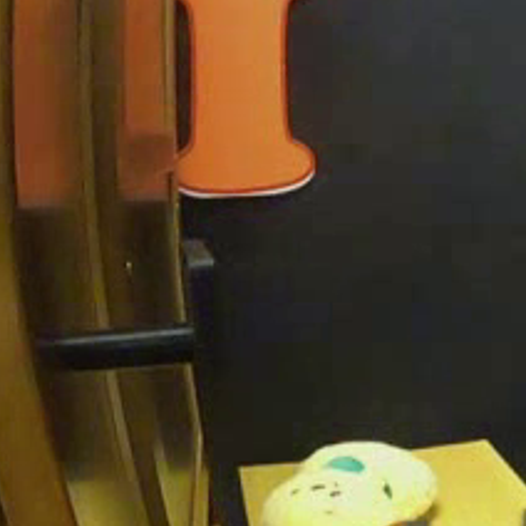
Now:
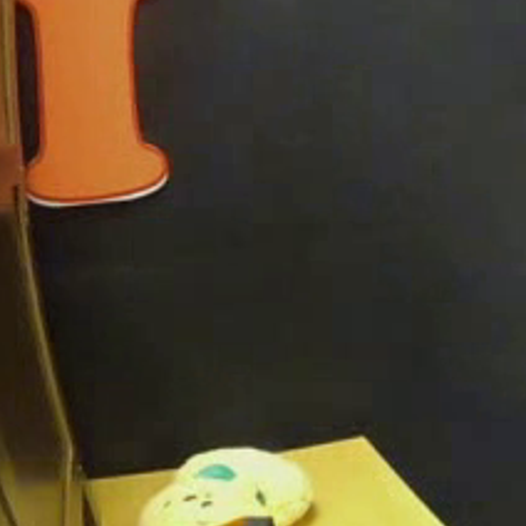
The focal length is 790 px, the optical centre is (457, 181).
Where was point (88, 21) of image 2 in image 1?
[241, 18]
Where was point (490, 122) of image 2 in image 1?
out of view
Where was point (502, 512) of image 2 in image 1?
out of view
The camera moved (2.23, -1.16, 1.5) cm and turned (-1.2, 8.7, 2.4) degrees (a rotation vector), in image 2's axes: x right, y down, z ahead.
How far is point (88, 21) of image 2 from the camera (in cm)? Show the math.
In image 1: (241, 18)
Lens distortion: too large to triangulate
Depth by eye ≈ 68.7 cm
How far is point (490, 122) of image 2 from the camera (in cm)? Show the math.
In image 1: out of view, so can't triangulate
Depth by eye ≈ 88.9 cm
